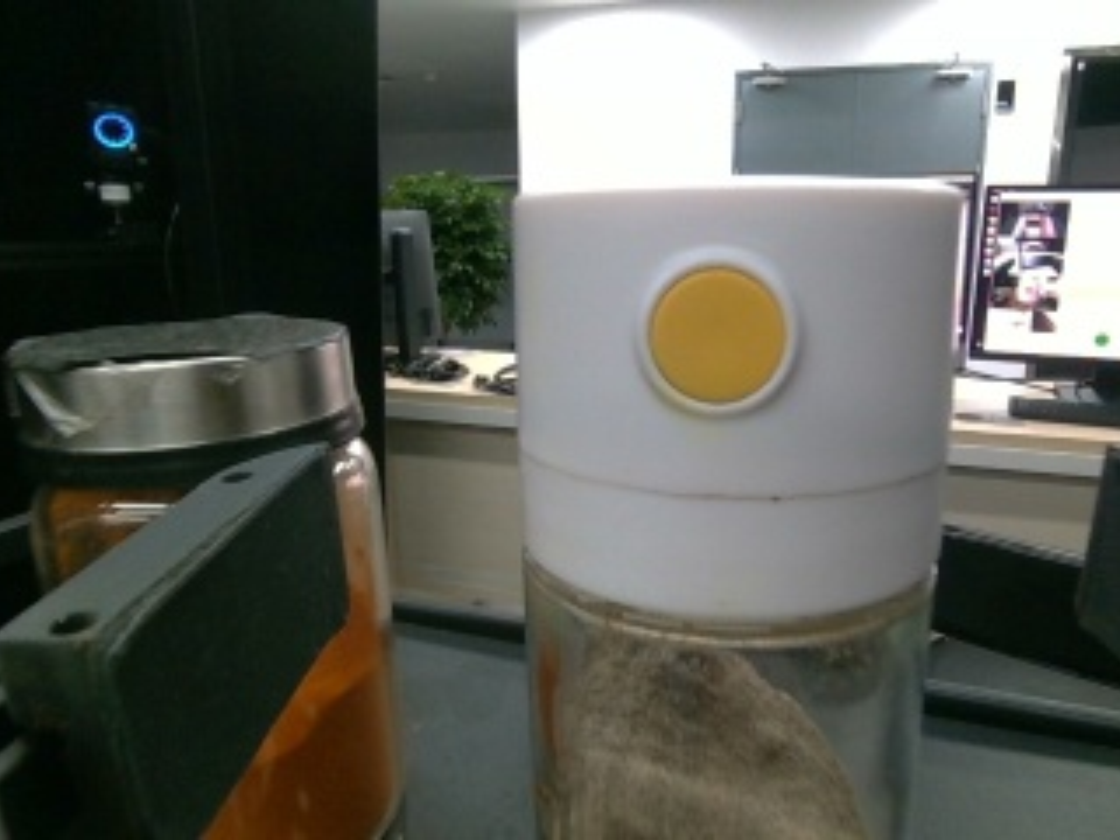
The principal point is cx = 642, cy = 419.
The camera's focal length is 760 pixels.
quick one: x, y, z of the dark-lidded jar from the camera in inches? axes x right, y up, z backward.
(-3.3, 0.1, -5.0)
If the camera's axes are x right, y up, z backward, what are the coordinates of the round yellow button relative to the camera, in inches?
(0.3, 0.4, -3.4)
